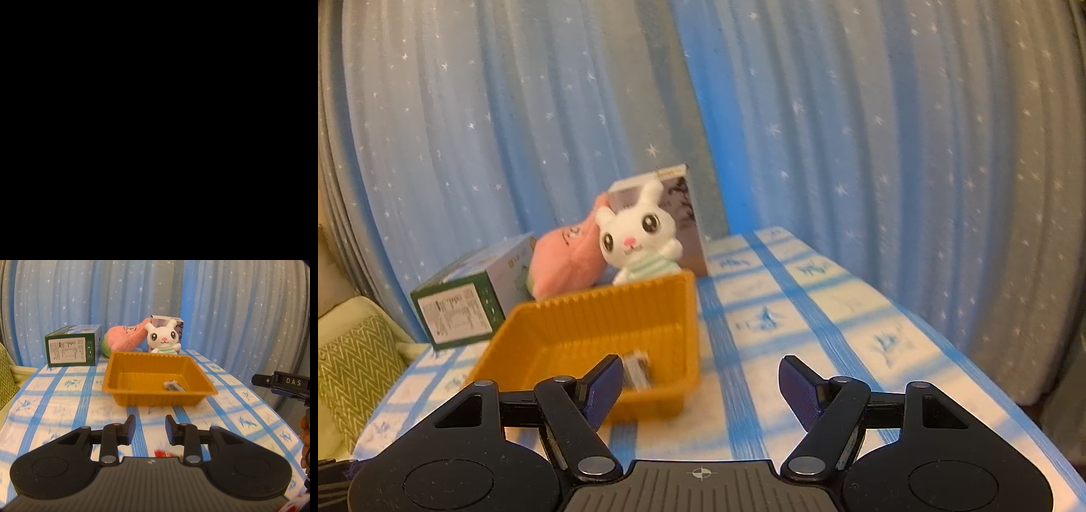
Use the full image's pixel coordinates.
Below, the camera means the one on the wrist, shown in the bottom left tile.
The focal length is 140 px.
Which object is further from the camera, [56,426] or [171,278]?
[171,278]

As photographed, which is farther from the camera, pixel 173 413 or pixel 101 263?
pixel 101 263

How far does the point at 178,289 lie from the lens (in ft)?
2.17

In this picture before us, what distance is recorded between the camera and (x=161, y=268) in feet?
1.87

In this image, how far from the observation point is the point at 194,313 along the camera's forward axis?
29.96 inches

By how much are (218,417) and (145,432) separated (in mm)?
198

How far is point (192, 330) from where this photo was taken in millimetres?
816

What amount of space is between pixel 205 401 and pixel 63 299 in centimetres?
95.1

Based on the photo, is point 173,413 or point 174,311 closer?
point 173,413

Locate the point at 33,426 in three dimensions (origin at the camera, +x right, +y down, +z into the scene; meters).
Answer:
(-0.263, 0.097, 0.233)

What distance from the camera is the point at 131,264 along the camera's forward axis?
62.0 cm

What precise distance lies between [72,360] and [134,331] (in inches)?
11.06

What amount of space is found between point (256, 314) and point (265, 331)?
0.15 meters

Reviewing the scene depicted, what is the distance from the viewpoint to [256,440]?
0.27 meters

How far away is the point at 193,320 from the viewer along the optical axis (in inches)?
30.93

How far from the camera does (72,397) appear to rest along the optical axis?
342mm

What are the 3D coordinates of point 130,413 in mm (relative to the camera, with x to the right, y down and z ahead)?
(-48, 71, 328)
